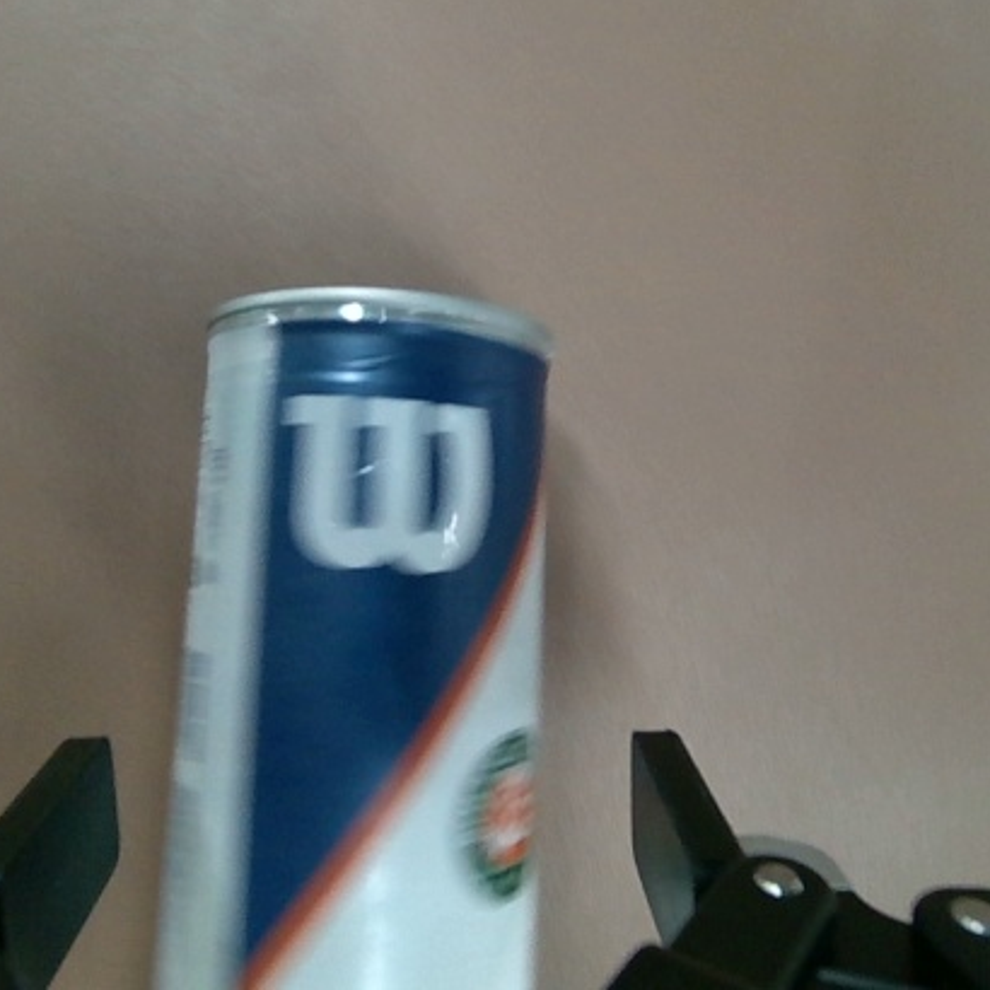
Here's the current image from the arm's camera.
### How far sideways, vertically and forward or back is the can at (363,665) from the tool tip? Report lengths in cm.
0.1 to the left / 2.0 up / 1.0 back

